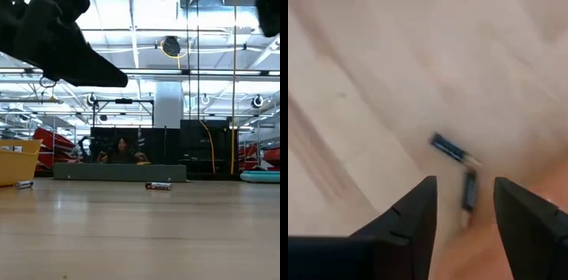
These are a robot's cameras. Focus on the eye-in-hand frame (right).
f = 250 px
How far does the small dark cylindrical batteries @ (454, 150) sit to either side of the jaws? Left by 0.3 centimetres.
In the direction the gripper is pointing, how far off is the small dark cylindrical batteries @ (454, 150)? 8.6 centimetres.
